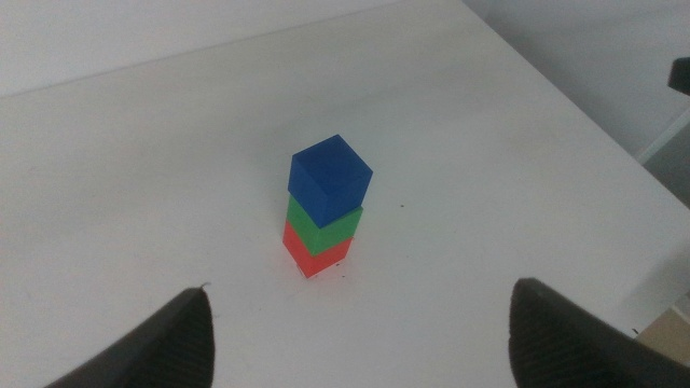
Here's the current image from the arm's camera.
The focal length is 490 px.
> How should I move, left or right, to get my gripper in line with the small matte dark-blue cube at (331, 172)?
Left.
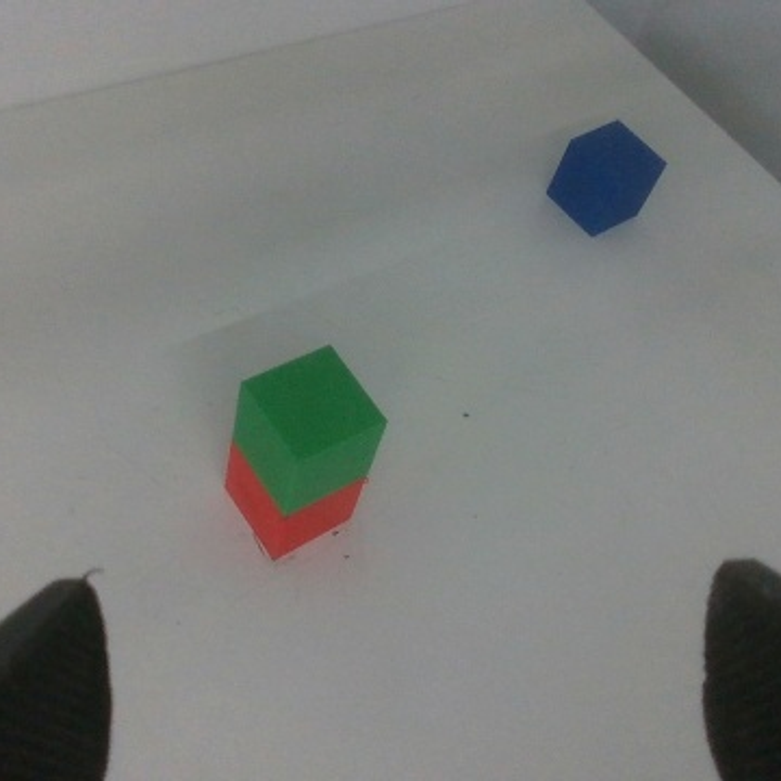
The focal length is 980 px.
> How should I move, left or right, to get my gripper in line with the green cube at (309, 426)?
Left.
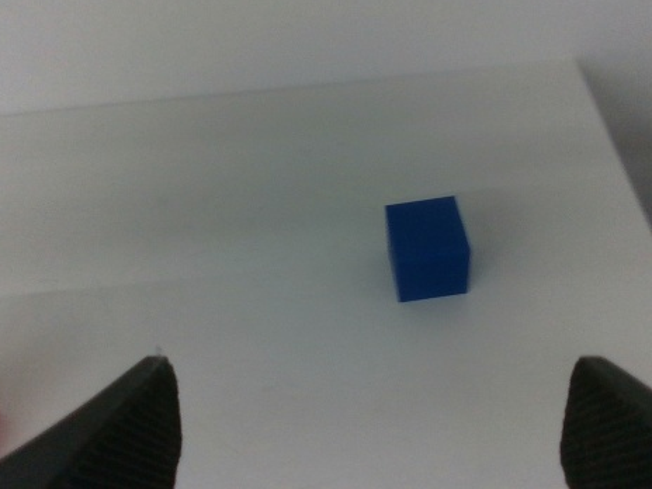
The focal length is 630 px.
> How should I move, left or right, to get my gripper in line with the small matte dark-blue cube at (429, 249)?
Right.
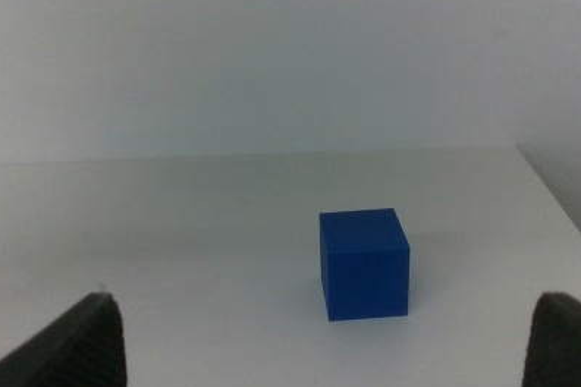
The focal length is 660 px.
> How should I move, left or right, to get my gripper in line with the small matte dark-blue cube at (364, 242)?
Right.
